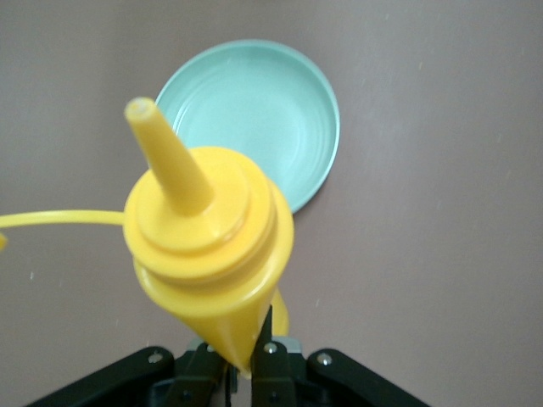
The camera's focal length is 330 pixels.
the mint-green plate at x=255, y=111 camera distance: 13.8 inches
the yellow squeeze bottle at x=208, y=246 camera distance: 2.8 inches
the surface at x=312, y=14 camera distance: 14.5 inches
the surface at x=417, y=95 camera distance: 13.2 inches
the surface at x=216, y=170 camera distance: 3.2 inches
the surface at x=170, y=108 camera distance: 14.1 inches
